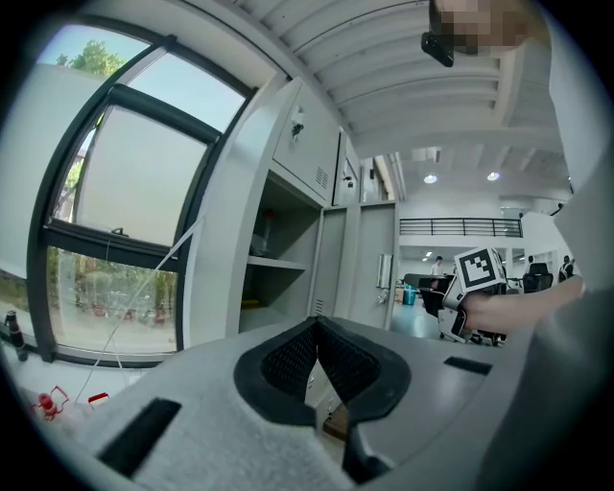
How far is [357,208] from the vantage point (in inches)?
17.33

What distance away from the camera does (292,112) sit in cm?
35.3

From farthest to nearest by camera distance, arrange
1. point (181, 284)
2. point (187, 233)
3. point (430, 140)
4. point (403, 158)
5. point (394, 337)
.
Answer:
point (403, 158)
point (430, 140)
point (181, 284)
point (187, 233)
point (394, 337)

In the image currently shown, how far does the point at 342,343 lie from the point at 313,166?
48.7 centimetres

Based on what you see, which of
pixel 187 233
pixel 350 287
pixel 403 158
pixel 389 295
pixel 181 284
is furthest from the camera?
pixel 403 158

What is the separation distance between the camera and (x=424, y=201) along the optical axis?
4.90 m

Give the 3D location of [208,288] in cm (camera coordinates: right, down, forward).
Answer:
(-27.3, 11.4, 33.5)

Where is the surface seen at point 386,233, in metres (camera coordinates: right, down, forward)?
(0.223, -0.036, 0.399)

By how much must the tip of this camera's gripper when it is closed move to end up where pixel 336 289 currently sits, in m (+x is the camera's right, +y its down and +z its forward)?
(0.073, 0.084, 0.334)

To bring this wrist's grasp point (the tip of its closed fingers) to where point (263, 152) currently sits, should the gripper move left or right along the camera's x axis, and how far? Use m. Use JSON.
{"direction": "left", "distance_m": 0.118}

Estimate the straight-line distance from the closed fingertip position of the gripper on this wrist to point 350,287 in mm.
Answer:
326

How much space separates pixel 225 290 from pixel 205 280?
0.17 meters

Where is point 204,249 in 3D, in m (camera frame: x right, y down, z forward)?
(-0.358, 0.013, 0.429)

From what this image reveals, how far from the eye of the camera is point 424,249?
467.1 cm

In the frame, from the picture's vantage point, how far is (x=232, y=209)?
317mm

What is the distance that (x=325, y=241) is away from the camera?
49.4cm

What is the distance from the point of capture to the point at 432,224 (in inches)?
178.92

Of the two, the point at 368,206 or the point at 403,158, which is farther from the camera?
the point at 403,158

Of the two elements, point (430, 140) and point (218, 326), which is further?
point (430, 140)

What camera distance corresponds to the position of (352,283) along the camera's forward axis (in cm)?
41.2

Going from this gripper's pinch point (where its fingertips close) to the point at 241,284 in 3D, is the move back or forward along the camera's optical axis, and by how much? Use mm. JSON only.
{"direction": "forward", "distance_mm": 162}

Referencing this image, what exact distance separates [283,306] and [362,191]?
748 mm

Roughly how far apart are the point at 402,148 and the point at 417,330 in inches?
101.46

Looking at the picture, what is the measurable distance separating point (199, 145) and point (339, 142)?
0.91 m

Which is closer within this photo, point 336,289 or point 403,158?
point 336,289

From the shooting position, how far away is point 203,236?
0.48m

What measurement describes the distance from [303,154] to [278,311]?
0.58 m
